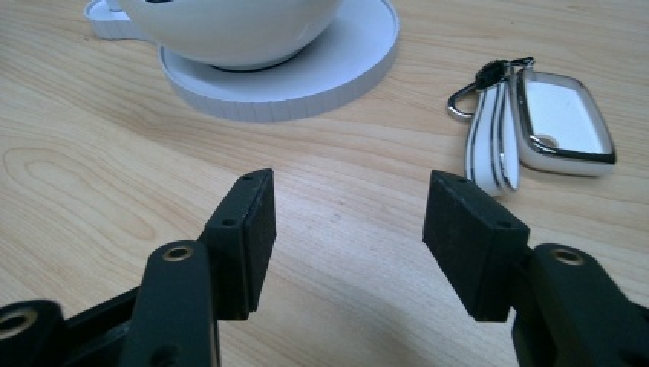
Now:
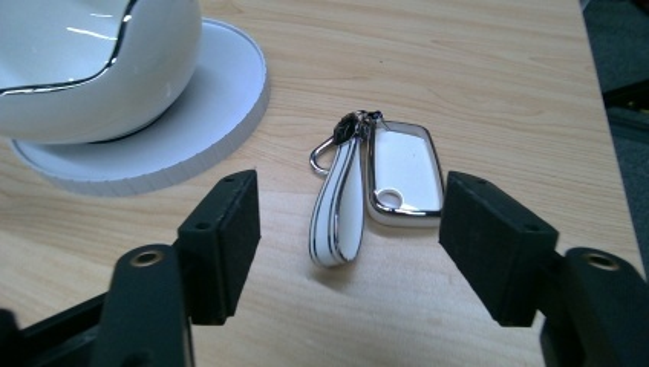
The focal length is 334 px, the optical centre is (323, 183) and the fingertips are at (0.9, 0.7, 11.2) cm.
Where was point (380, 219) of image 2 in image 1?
[533, 162]
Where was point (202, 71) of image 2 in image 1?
[337, 22]
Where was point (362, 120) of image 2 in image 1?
[508, 66]
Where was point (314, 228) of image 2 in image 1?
[470, 158]
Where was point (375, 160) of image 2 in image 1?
[527, 105]
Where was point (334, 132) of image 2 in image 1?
[475, 79]
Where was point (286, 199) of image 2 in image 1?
[425, 138]
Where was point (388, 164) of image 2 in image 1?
[538, 111]
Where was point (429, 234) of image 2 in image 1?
[587, 183]
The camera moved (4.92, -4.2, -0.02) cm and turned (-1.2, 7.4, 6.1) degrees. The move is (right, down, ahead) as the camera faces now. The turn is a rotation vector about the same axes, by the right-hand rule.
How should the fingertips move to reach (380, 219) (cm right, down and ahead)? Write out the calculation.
In image 1: (533, 162)
Lens distortion: small
Corrected for the turn = (533, 162) rotated by (1.2, -7.4, -6.1) degrees = (474, 138)
Disparity in x = 474 - 380 = 94 px
Pixels from centre = 474 - 323 = 151 px
Depth = (focal length * move right - pixels from centre * move ahead) / disparity = (334 * 4.92 - 151 * (-0.02)) / 94 = (1643.28 - (-3.02)) / 94 = 1646.3 / 94 = 17.5 cm
Right of the camera = (x - centre x) * depth / focal length = (380 - 323) * 17.5 / 334 = 3.0 cm
Down from the camera = (y - centre y) * depth / focal length = (219 - 183) * 17.5 / 334 = 1.9 cm
Offset = (right, down, depth) - fingertips = (3.0, 1.9, 17.5) - (0.9, 0.7, 11.2) = (2.1, 1.2, 6.3) cm
Between the fingers? no
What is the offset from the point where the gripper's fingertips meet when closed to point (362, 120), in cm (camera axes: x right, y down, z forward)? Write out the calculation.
In image 1: (508, 66)
Lens distortion: small
Corrected for the turn = (508, 66) rotated by (1.2, -7.4, -6.1) degrees = (444, 49)
Disparity in x = 444 - 362 = 82 px
Pixels from centre = 444 - 323 = 121 px
Depth = (focal length * move right - pixels from centre * move ahead) / disparity = (334 * 4.92 - 121 * (-0.02)) / 82 = (1643.28 - (-2.42)) / 82 = 1645.7 / 82 = 20.1 cm
Right of the camera = (x - centre x) * depth / focal length = (362 - 323) * 20.1 / 334 = 2.3 cm
Down from the camera = (y - centre y) * depth / focal length = (120 - 183) * 20.1 / 334 = -3.8 cm
Offset = (right, down, depth) - fingertips = (2.3, -3.8, 20.1) - (0.9, 0.7, 11.2) = (1.4, -4.5, 8.9) cm
Between the fingers? no
